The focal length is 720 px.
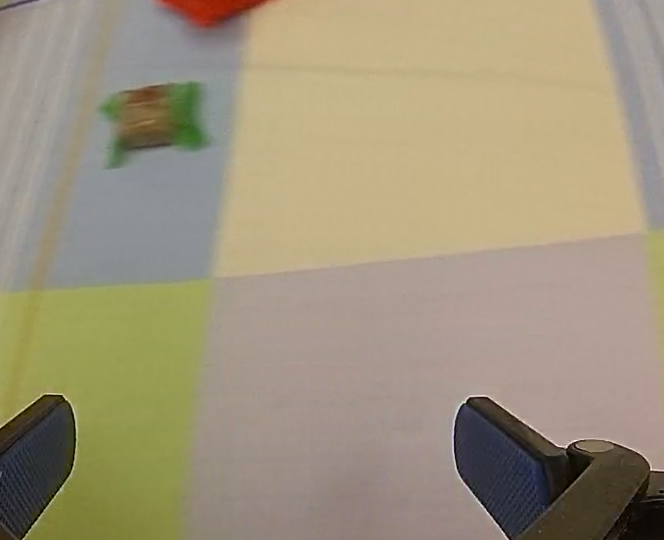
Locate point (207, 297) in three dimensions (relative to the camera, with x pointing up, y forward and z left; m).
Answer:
(-0.010, 0.248, 0.042)

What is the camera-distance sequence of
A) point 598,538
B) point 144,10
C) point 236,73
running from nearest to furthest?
point 598,538 → point 236,73 → point 144,10

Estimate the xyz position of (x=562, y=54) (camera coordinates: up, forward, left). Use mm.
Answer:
(82, 265, -91)

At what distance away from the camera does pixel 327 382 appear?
22.6 cm

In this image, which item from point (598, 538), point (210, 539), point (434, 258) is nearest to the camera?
point (598, 538)

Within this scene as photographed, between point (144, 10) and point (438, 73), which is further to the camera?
point (144, 10)

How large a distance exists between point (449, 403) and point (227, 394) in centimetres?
7.0

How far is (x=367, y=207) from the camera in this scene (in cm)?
25.2

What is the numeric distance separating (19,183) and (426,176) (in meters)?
0.172

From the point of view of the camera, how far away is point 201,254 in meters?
0.257

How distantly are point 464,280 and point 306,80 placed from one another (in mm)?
108

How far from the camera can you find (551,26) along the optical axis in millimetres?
272

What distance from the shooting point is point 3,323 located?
26.0 centimetres

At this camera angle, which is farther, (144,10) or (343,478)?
(144,10)

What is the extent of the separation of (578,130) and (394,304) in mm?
92

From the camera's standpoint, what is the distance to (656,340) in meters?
0.209

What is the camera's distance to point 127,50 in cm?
31.5

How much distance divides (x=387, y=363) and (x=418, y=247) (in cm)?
4.1

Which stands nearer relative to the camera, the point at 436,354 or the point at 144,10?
the point at 436,354

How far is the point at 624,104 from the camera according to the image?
249mm

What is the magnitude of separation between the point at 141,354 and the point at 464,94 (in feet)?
0.493

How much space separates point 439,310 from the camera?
22.9 cm

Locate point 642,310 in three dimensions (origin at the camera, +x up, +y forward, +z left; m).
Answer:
(-0.013, 0.214, -0.097)
